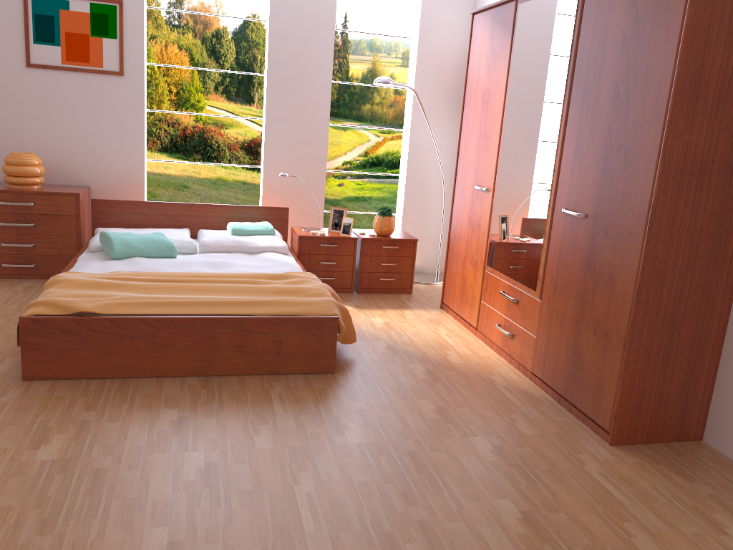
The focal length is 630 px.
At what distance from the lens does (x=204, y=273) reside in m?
3.58

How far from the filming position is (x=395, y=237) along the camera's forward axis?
476 cm

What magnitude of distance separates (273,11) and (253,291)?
8.31ft

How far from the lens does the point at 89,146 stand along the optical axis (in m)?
4.70

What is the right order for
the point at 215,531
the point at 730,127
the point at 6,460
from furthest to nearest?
the point at 730,127 > the point at 6,460 > the point at 215,531

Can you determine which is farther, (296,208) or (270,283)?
(296,208)

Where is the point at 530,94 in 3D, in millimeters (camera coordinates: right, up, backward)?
(866, 952, -3345)

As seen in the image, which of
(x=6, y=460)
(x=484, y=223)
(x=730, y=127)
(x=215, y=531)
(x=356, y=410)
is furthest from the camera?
(x=484, y=223)

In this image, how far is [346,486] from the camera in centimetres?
221

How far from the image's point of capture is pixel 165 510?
200cm

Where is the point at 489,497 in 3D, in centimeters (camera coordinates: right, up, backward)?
(43, -77, -221)

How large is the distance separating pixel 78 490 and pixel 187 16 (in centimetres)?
567

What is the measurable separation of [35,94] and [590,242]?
155 inches

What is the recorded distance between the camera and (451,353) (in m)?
3.62

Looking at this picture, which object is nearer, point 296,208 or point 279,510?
point 279,510

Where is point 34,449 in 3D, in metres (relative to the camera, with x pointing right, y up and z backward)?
(-1.20, -0.63, -2.29)

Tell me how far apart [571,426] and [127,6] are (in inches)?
160

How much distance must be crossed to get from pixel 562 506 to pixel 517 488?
164mm

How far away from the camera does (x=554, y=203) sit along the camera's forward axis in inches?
123

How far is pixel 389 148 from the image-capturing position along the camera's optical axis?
7.12 meters

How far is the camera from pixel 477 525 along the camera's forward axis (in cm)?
205

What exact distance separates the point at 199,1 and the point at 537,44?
4.46 m

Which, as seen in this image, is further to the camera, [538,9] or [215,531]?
[538,9]
